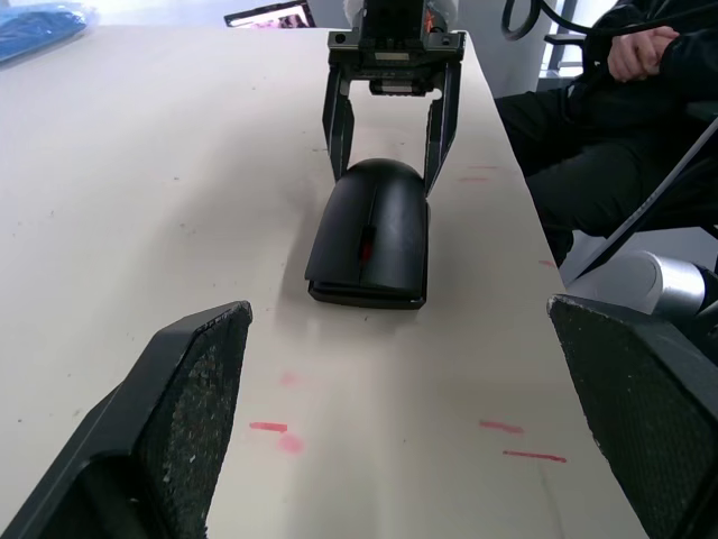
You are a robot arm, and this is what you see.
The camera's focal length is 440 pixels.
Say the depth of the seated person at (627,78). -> 84 cm
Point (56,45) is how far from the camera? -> 67 cm
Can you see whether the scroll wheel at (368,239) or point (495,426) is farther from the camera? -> the scroll wheel at (368,239)
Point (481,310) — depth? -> 22 cm
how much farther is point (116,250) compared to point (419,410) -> 9 cm
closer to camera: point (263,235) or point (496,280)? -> point (496,280)
